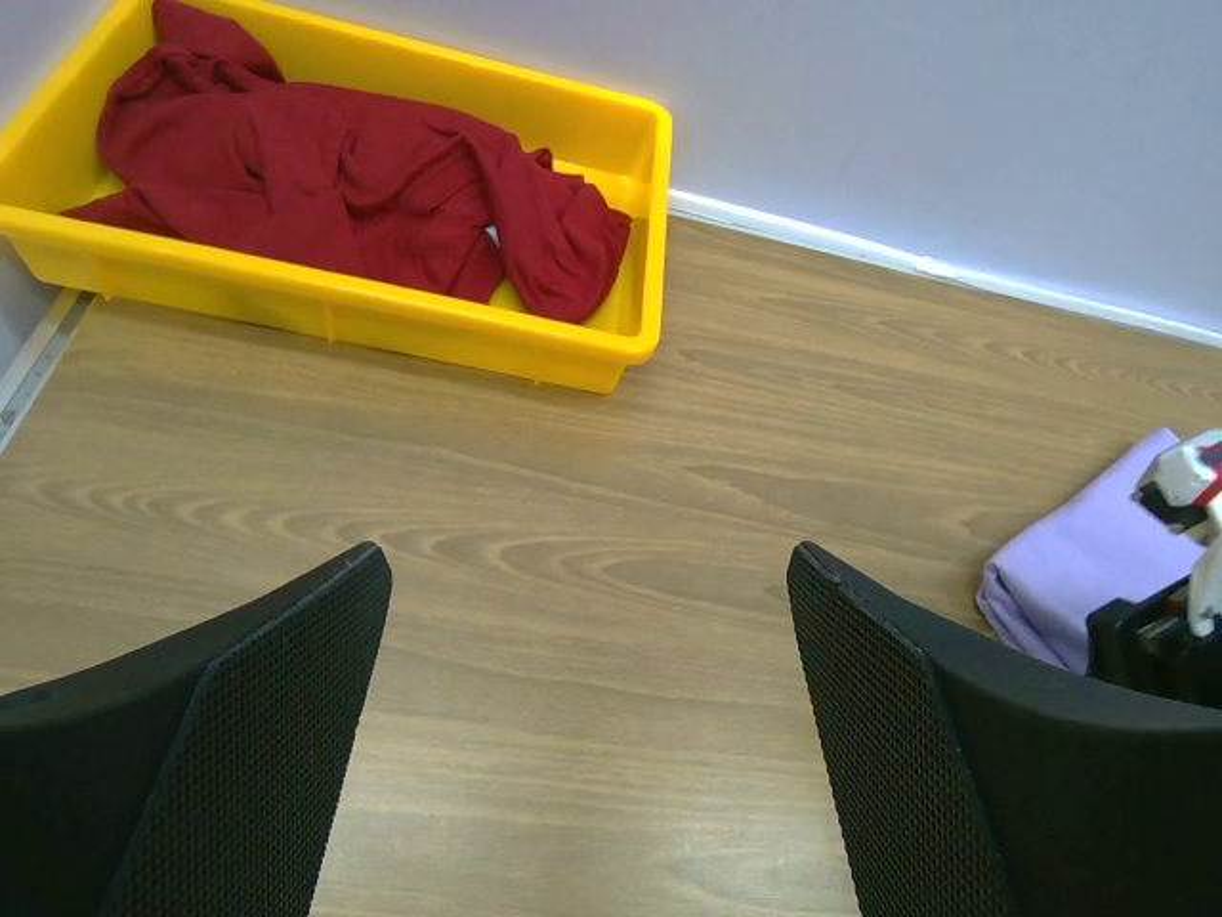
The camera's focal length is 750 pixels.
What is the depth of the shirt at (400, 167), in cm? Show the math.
True size ≈ 34.1 cm
Edges: (104, 105), (629, 215)
Size in the image = √((629 - 104)² + (215 - 105)²) = 536 px
Depth = focal length × true size / size in the image = 750 × 34.1 / 536 = 47.7 cm
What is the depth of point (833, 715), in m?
0.122
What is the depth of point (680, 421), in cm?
48.1
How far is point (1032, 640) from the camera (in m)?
0.436
